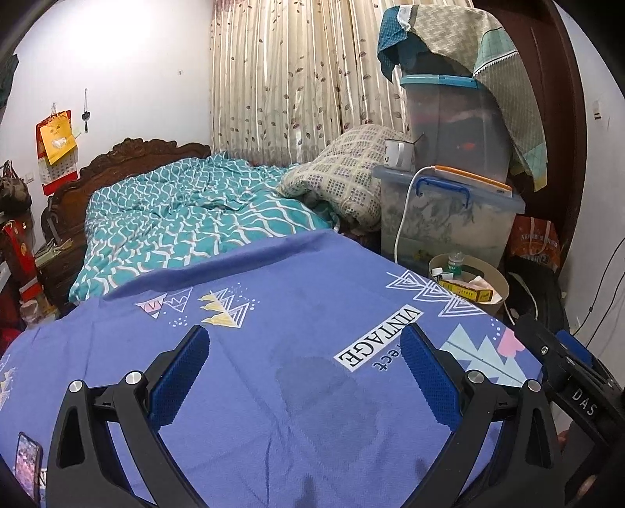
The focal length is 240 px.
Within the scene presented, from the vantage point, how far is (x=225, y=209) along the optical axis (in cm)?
108.9

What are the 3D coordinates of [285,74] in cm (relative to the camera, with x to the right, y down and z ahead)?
(-15.2, -133.4, 132.6)

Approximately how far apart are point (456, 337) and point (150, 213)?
151.2cm

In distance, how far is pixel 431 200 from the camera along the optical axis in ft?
1.912

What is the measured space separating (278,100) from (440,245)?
154.6 centimetres

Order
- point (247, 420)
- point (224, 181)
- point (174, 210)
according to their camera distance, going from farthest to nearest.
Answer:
point (224, 181) → point (174, 210) → point (247, 420)

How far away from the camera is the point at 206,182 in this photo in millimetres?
1636

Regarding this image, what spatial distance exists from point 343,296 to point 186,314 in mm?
299

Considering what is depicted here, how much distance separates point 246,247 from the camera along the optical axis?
58.2cm

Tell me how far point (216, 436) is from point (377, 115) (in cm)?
147.6

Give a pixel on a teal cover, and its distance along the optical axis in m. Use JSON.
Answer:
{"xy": [195, 226], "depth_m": 0.900}

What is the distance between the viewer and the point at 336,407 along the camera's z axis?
23.5 centimetres

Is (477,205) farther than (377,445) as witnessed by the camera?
Yes

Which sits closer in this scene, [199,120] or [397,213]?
[397,213]

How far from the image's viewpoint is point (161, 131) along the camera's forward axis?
174.2 centimetres

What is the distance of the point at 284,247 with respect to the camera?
58.7 cm

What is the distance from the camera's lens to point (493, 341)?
0.270 metres

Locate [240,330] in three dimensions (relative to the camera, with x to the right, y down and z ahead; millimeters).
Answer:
(-106, 110, 363)

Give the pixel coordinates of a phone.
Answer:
(27, 465)
